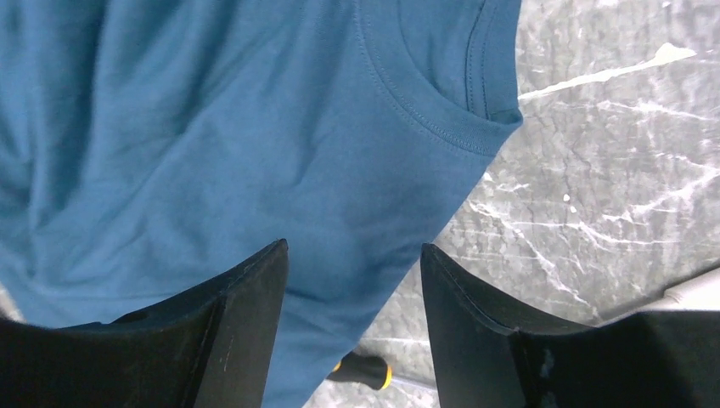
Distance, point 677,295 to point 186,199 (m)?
0.321
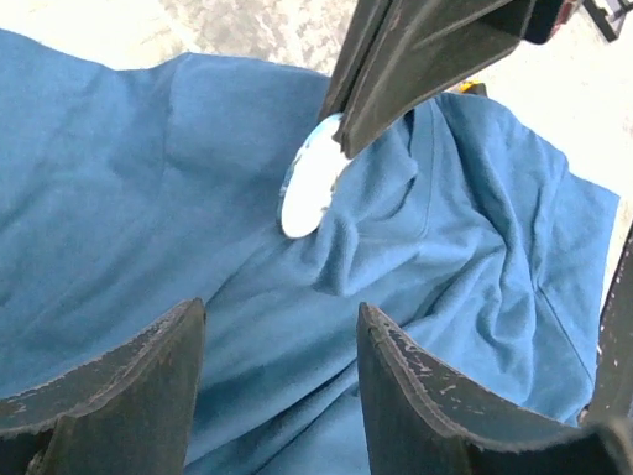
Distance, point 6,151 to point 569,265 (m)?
0.355
